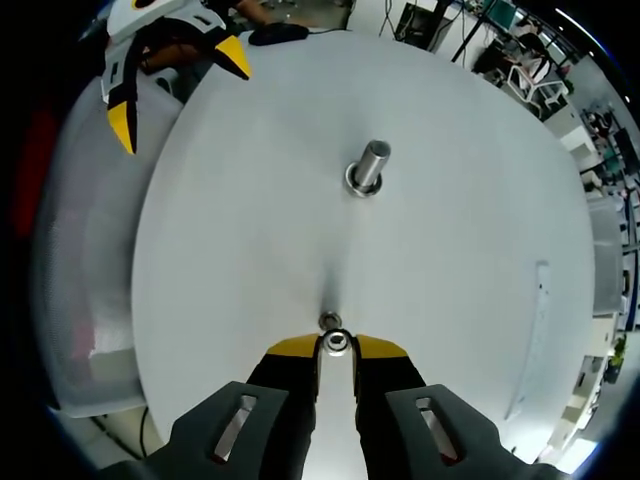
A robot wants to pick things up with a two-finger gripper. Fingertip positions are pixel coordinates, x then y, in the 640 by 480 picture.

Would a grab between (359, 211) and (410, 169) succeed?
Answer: No

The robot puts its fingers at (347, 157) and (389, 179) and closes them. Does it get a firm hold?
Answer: Yes

